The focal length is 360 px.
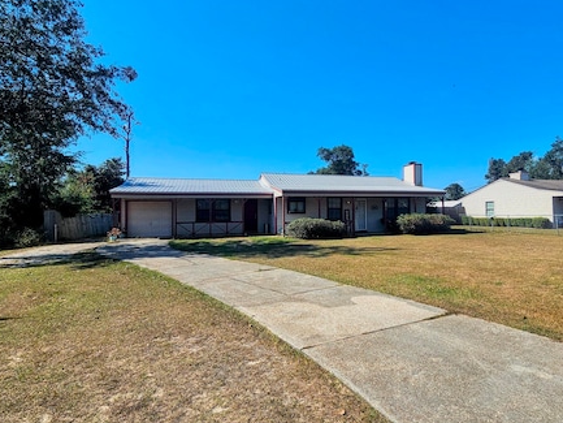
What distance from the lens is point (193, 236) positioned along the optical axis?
19615 millimetres

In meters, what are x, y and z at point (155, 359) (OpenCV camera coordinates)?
(-1.12, 1.34, 3.39)

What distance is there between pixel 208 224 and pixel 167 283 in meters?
13.3

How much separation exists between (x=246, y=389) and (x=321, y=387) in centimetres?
56

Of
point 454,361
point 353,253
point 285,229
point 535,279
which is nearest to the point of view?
point 454,361

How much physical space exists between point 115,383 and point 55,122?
13.6 meters

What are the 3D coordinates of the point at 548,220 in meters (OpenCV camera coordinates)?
(17.78, 0.62, 22.24)

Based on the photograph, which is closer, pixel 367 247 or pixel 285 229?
pixel 367 247

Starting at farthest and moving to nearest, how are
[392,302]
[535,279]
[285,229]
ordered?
[285,229]
[535,279]
[392,302]

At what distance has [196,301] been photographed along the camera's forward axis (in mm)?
5557

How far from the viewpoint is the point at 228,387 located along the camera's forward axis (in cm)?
279

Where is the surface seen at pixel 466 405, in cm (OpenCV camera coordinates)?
(125, 130, 233)

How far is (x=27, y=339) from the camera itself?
13.7 ft

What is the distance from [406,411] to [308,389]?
72 centimetres

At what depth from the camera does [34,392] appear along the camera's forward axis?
9.45ft

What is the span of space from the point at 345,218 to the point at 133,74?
12685mm

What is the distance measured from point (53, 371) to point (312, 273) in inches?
201

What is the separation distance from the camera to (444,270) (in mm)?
7756

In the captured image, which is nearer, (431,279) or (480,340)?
(480,340)

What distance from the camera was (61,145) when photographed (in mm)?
15486

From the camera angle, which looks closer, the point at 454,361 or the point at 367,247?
the point at 454,361

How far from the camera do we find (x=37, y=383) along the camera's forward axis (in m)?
3.04

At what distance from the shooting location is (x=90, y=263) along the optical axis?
10.2 m
